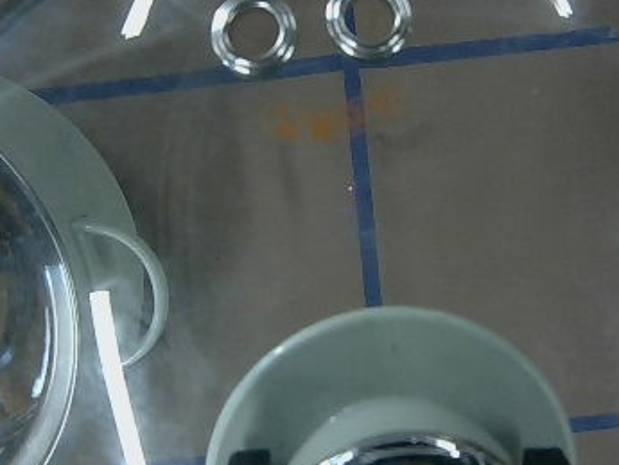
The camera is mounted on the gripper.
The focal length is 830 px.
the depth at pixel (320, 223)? Pixel (320, 223) has a depth from the camera of 48.2 centimeters.
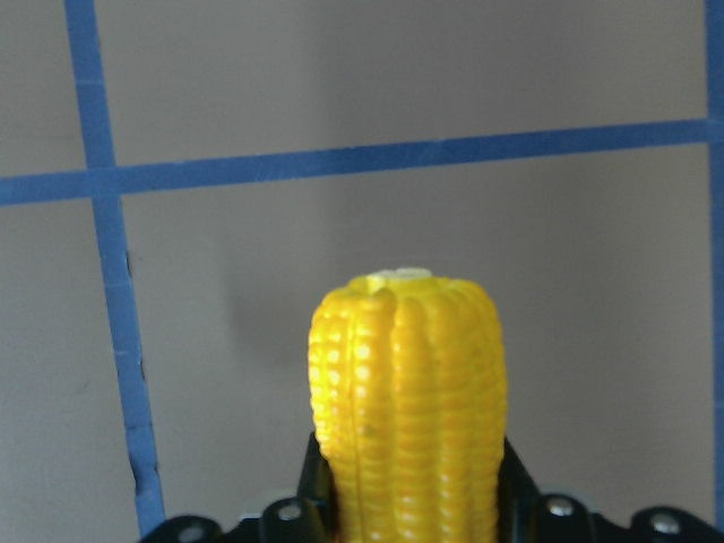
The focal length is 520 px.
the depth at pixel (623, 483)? Pixel (623, 483) has a depth from the camera of 22.4 centimeters.
